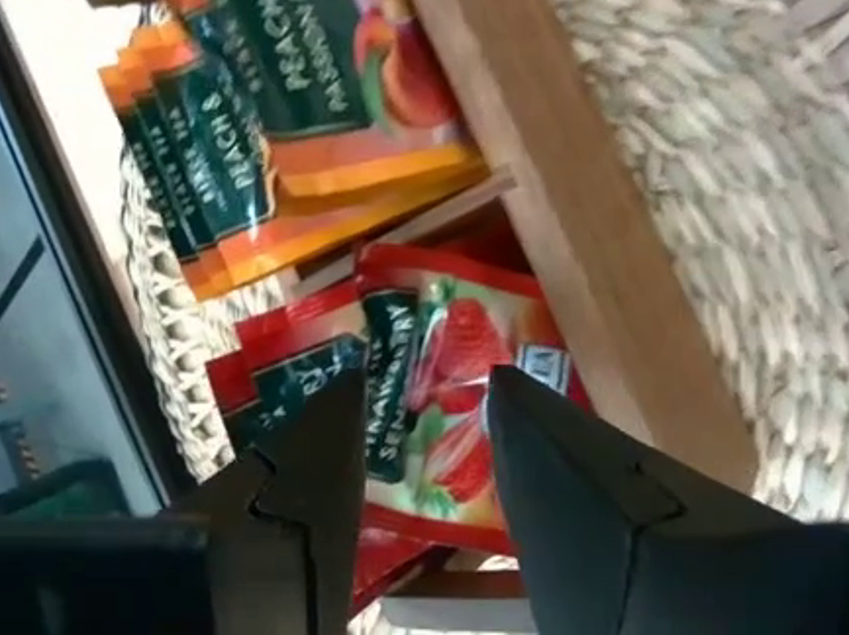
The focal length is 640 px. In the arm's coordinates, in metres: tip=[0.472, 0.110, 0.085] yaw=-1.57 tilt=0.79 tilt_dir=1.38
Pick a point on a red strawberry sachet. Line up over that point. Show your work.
Red strawberry sachet: pixel (483, 328)
Going straight down, the gripper lands at: (544, 350)
Error right in the picture ≈ -0.011 m
Error up in the picture ≈ 0.004 m
Picture right, in the arm's axes = (cos(yaw), sin(yaw)) = (cos(-1.57), sin(-1.57)) = (0.001, -1.000)
Picture up, in the arm's axes = (-sin(yaw), cos(yaw)) = (1.000, 0.001)
Move = error right × picture right + error up × picture up = -0.011 × (0.001, -1.000) + 0.004 × (1.000, 0.001) = (0.004, 0.011) m
Goal = tip + move = (0.472, 0.110) + (0.004, 0.011) = (0.476, 0.121) m
Length of the move = √(0.004² + 0.011²) = 0.012 m
Lined up already (within 0.02 m)? 0.012 < 0.02, so yes
